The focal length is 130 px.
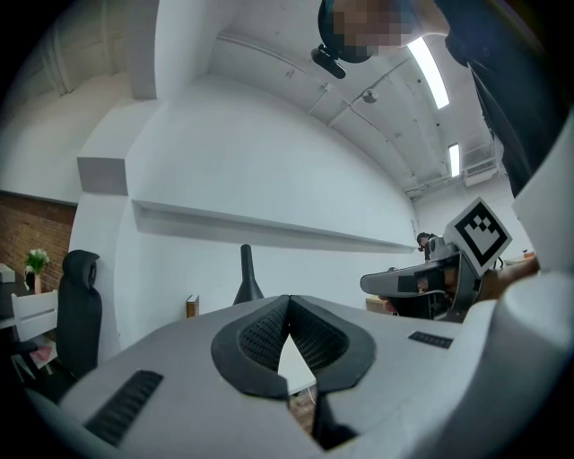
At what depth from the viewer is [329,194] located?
1.24 m

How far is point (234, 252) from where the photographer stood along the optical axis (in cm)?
87.3

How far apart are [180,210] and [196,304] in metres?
0.56

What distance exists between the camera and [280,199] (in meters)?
0.95

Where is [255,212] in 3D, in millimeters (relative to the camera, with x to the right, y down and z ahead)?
(-210, -110, 843)

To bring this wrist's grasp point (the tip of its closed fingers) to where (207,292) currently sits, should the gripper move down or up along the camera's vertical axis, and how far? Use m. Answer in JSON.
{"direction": "down", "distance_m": 0.344}

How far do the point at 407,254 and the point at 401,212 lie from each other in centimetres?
102.2

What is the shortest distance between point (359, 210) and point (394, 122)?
1.68 metres

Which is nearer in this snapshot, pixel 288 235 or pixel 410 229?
pixel 288 235

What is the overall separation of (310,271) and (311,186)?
29.22 inches

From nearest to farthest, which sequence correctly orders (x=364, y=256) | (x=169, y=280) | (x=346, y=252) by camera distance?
(x=169, y=280) → (x=346, y=252) → (x=364, y=256)

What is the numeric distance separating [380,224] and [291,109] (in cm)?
187.9

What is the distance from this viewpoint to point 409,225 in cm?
247.7

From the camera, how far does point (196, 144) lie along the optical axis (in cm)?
72.7

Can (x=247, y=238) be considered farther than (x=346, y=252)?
No

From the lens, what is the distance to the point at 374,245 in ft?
5.72

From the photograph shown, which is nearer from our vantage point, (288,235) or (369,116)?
(288,235)

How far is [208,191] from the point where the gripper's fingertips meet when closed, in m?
0.83

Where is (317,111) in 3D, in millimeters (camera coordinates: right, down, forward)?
(377, -1547, 1427)

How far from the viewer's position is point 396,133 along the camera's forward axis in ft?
5.32

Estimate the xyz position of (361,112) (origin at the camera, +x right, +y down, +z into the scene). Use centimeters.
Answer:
(93.8, -149.3, 128.0)

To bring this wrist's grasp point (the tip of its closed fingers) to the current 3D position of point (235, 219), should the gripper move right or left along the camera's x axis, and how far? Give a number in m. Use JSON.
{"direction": "left", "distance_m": 0.354}

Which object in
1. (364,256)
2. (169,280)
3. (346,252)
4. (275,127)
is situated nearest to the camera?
(169,280)

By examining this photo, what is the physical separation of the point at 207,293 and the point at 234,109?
1.48 meters

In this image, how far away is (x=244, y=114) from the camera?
965 millimetres

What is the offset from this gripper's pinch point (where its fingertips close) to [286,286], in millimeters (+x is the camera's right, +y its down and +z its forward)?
(-21, 388, 886)

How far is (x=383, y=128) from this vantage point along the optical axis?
161.9 centimetres
